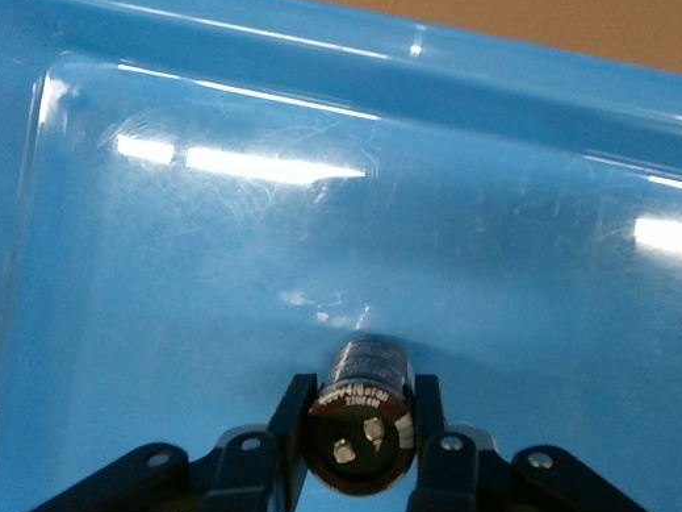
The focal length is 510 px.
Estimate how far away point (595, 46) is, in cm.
17.3
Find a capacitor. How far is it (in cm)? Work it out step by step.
Pixel: (360, 431)
Opposite edges: (306, 415), (413, 415)
Size in the image = 413 - 306 = 107 px
True size ~ 2.8 cm
Depth = focal length * true size / size in the image = 510 * 2.8 / 107 = 13.3 cm
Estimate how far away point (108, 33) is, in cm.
15.9
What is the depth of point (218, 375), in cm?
18.3
